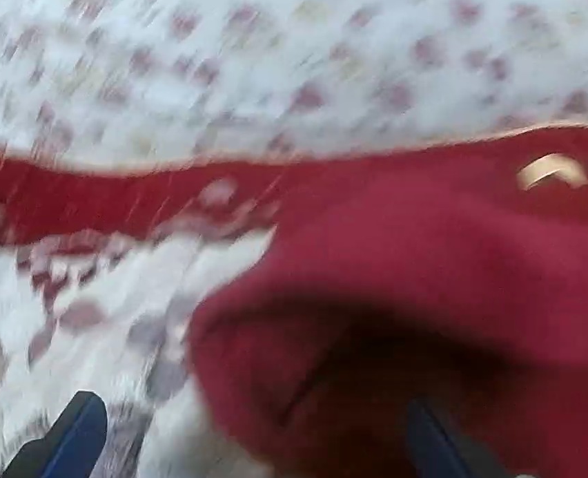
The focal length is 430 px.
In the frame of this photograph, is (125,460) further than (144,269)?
No

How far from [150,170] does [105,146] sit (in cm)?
5.6

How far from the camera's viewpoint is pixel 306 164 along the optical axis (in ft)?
1.267

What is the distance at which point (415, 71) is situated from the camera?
1.128ft

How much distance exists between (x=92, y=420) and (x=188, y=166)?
333 millimetres

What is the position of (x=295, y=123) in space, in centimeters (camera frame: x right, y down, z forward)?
(0.2, -10.4, 37.4)

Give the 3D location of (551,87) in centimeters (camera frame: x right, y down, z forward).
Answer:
(24.2, -14.6, 32.7)

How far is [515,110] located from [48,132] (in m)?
0.475

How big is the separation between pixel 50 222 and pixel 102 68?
16.6cm

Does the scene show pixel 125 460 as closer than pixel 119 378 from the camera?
Yes

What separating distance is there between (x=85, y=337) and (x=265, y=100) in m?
0.250

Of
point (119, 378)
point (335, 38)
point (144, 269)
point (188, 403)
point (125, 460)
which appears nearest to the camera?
point (125, 460)

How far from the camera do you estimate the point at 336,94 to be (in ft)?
1.182

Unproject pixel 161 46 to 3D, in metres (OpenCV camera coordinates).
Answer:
(-0.124, -0.190, 0.370)

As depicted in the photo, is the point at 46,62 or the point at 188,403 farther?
the point at 46,62

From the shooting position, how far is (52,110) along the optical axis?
1.296 ft

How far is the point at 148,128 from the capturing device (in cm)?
39.0

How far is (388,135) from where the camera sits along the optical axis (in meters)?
0.368

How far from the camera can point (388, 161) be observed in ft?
1.211

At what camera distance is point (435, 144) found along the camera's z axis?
365 mm

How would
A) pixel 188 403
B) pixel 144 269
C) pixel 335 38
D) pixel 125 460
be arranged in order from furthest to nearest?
pixel 335 38 → pixel 144 269 → pixel 188 403 → pixel 125 460

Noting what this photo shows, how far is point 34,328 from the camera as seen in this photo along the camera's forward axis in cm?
28.3

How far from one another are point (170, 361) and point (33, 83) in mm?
378
